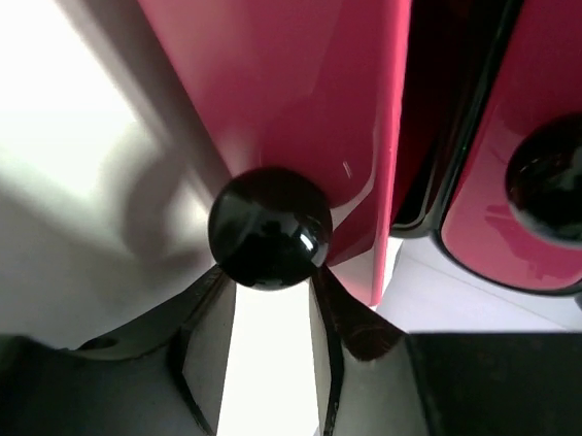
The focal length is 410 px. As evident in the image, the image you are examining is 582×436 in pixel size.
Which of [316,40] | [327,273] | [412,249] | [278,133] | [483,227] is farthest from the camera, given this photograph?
[412,249]

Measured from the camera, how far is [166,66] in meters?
0.10

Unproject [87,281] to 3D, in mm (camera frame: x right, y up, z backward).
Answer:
(-52, -16, -102)

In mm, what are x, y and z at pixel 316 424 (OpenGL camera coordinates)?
(41, -331, -641)

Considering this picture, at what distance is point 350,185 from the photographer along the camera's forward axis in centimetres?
10.6

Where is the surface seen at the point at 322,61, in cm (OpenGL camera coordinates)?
(0.6, 2.9, -7.7)

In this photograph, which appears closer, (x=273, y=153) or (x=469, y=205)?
(x=273, y=153)

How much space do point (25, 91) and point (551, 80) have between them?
4.19 inches

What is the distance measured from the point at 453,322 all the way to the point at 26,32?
0.83 metres

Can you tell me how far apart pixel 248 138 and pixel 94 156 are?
36 mm

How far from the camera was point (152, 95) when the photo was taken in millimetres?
98

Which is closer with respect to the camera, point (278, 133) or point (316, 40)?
point (316, 40)

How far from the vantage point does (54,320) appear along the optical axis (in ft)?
0.32

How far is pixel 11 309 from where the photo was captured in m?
0.09

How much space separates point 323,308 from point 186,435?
4.0cm

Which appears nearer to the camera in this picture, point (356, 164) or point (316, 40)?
point (316, 40)

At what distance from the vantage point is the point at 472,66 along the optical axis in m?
0.10

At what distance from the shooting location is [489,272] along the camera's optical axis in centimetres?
17.2

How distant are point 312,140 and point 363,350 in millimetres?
49

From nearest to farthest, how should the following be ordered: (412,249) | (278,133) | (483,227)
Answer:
(278,133) → (483,227) → (412,249)

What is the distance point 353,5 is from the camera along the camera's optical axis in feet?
0.21

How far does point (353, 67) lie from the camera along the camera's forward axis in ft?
0.25

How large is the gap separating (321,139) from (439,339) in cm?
6.7
